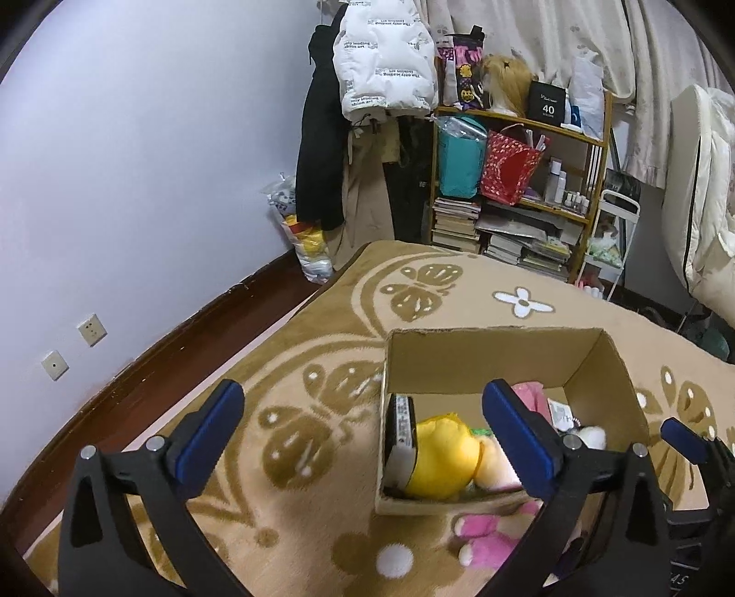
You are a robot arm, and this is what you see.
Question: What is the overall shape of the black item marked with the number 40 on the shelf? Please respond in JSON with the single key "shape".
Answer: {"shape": "rectangular box"}

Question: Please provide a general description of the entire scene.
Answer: The photo shows a room with a pale wall and a large surface covered by a brown and beige patterned blanket, on which robotic grippers and an open cardboard box are visible. In the background, a shelf holds bags, books, bottles and other household items, with clothing hanging beside it and curtains behind it.

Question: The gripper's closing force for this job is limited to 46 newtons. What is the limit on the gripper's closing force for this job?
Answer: The gripper's closing force is limited to 46 newtons.

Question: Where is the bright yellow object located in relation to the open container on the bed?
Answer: The bright yellow object is inside the open container.

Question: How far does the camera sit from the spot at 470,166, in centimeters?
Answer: 91

